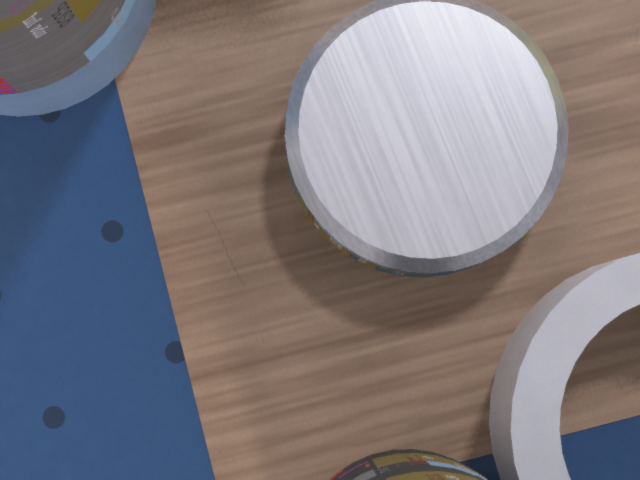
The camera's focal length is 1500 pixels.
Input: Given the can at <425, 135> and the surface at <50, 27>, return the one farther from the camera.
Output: The can at <425, 135>.
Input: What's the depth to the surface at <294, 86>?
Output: 0.449 m.
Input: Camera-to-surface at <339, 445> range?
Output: 0.473 m.
